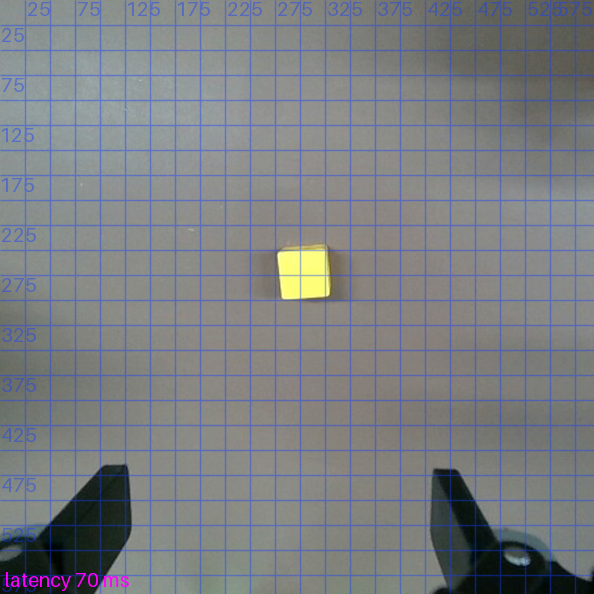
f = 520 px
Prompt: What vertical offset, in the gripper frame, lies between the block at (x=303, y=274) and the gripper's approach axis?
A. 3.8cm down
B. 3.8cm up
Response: B

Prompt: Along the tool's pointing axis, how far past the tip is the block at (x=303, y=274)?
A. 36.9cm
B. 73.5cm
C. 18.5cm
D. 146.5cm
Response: A

